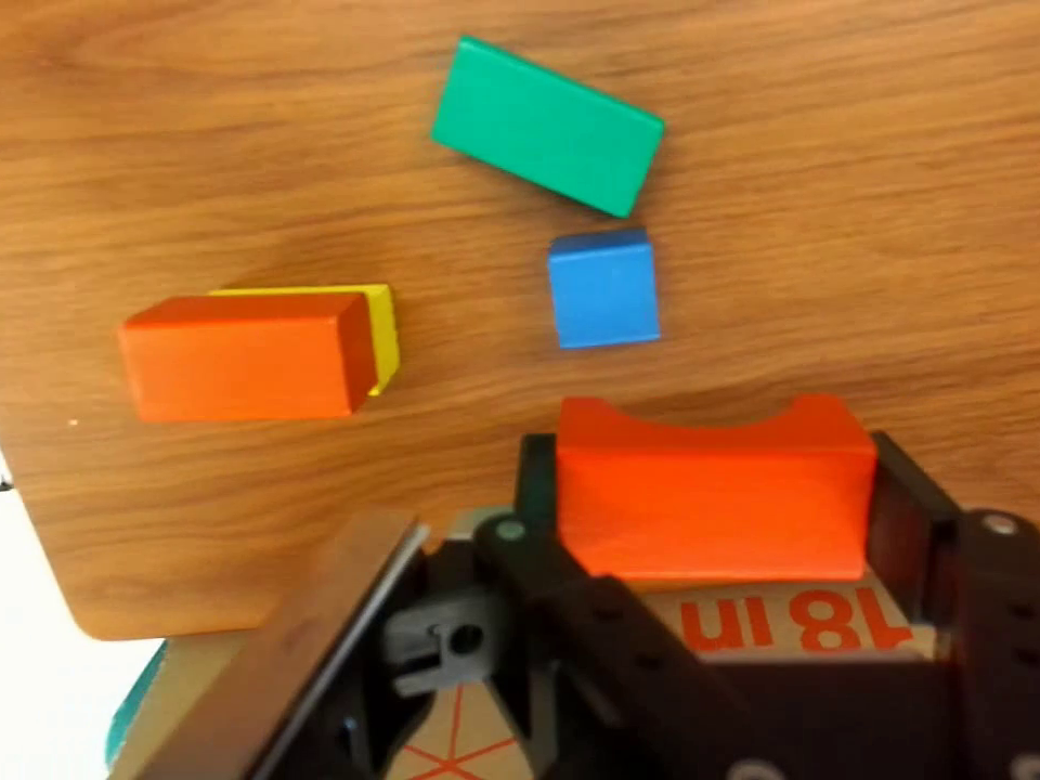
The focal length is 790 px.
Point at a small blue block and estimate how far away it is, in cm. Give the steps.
Pixel: (603, 291)
Endpoints: (552, 295), (655, 283)
Span in pixels = sqrt((655 - 552)^2 + (295 - 283)^2) = 104 px
Real span: about 3.1 cm
Distance = focal length * real span / span in pixels = 790 * 3.1 / 104 = 23.5 cm
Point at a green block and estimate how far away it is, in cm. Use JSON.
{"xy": [547, 125], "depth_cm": 21.8}
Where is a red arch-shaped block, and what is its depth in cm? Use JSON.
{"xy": [716, 509], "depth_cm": 15.3}
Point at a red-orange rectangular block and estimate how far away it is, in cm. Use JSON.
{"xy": [241, 364], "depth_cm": 21.4}
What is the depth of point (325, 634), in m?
0.097
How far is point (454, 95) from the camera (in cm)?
21.7
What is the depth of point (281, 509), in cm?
30.1
